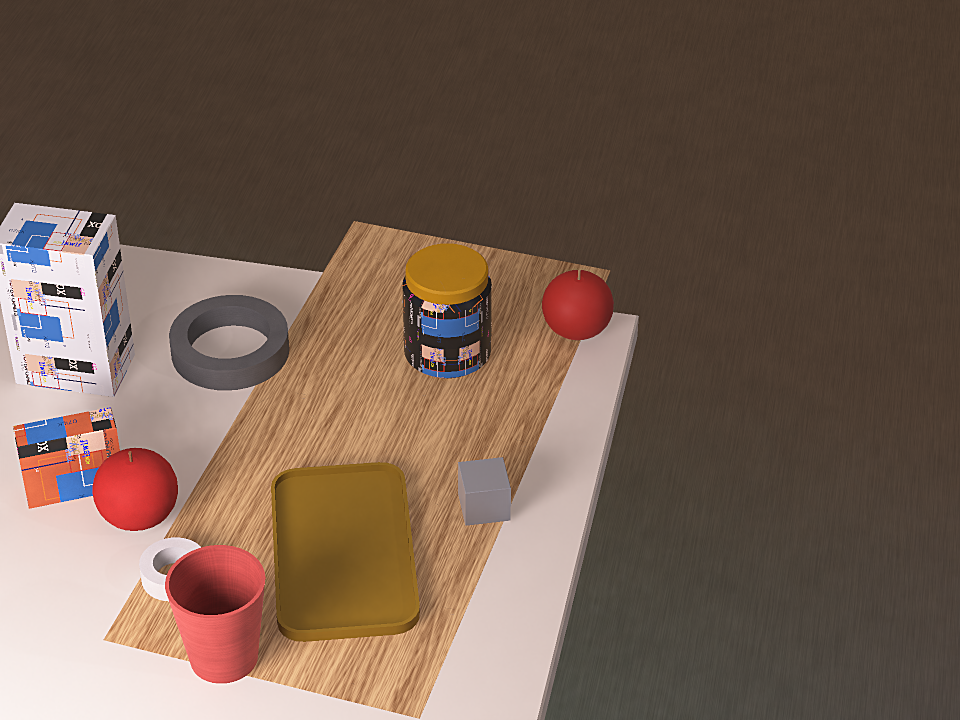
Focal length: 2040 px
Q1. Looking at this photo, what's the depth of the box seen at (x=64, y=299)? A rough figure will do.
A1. Approx. 179 cm

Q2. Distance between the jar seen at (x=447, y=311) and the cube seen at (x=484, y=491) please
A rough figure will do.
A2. Approx. 19 cm

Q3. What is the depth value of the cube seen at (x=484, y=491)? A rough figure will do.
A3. Approx. 171 cm

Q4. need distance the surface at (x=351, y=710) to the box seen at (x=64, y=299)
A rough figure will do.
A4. Approx. 47 cm

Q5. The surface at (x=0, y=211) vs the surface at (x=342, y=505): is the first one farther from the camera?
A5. Yes

